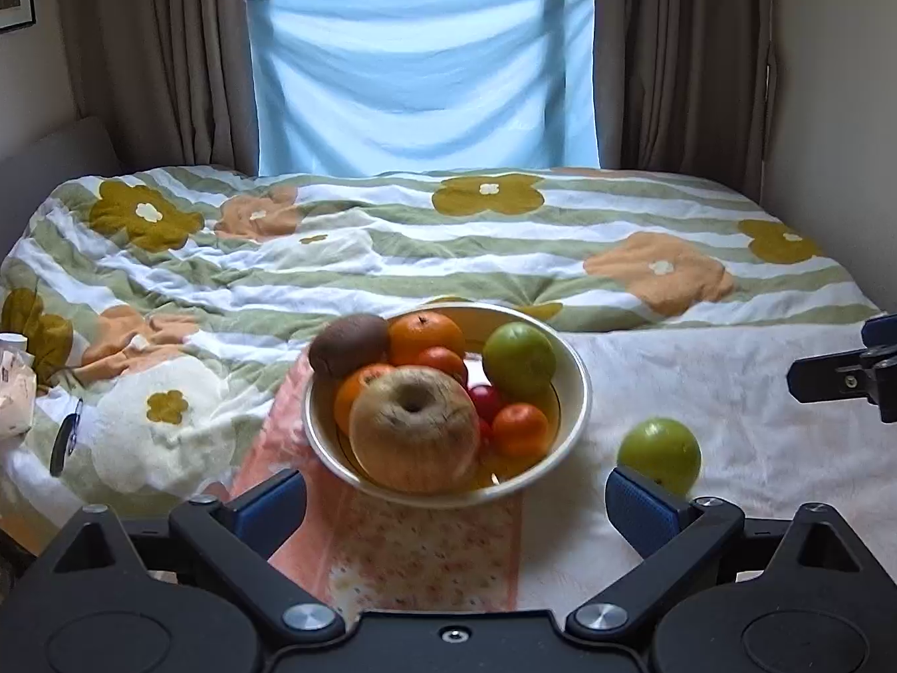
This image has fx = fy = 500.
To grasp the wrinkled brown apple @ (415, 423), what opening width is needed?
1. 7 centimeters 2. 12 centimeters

1.

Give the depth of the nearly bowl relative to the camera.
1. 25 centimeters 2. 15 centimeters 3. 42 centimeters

3.

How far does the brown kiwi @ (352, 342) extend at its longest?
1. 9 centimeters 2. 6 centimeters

2.

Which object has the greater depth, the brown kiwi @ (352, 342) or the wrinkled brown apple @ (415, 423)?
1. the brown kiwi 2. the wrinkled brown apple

1.

